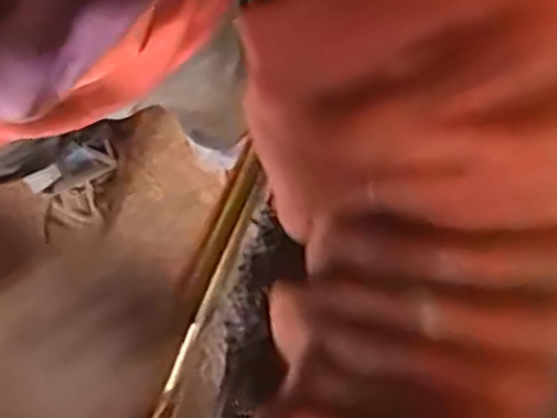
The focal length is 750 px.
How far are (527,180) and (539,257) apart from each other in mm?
22

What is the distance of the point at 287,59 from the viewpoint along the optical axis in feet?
0.765

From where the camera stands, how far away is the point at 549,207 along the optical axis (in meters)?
0.202

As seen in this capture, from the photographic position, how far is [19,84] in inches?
10.57

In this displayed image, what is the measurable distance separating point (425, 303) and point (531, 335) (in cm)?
3.1

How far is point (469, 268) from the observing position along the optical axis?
199 millimetres

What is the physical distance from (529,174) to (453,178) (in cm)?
2.1

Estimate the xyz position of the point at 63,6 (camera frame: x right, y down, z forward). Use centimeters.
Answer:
(-6.4, -6.1, 22.1)

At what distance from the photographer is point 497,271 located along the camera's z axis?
0.201m

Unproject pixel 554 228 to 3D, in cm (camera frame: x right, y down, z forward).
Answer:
(7.5, 0.5, 20.3)

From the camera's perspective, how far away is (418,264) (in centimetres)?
19.9

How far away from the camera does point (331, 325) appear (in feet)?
0.697

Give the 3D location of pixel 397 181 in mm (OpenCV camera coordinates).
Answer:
(32, -8, 200)

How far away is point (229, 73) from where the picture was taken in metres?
0.648

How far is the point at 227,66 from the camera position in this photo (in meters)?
0.641
